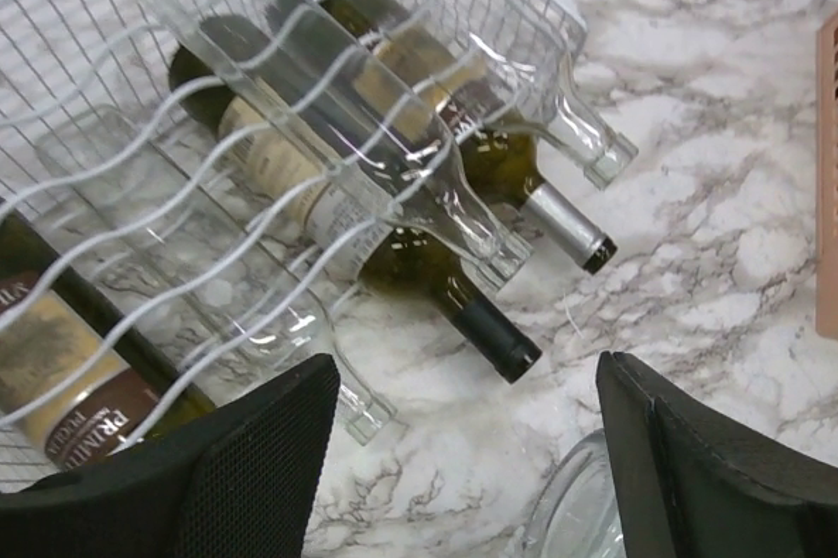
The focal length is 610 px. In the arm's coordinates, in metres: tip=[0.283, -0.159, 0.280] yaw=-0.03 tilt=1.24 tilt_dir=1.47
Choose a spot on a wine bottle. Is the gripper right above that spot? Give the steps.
Wine bottle: at (44, 345)
Going straight down, the gripper lands at: (399, 462)
Gap right in the image ≈ -0.182 m
Gap up in the image ≈ 0.047 m
Image right, in the arm's axes = (cos(yaw), sin(yaw)) = (cos(-0.03), sin(-0.03)) = (1.000, -0.030)
Image up, in the arm's axes = (-sin(yaw), cos(yaw)) = (0.030, 1.000)
Move = gap right × image right + gap up × image up = -0.182 × (1.000, -0.030) + 0.047 × (0.030, 1.000) = (-0.181, 0.052) m
Target = tip + move = (0.283, -0.159) + (-0.181, 0.052) = (0.102, -0.107) m
Length of the move = √((-0.181)² + 0.052²) = 0.188 m
Lined up (within 0.02 m)? 0.188 ≥ 0.02, so no
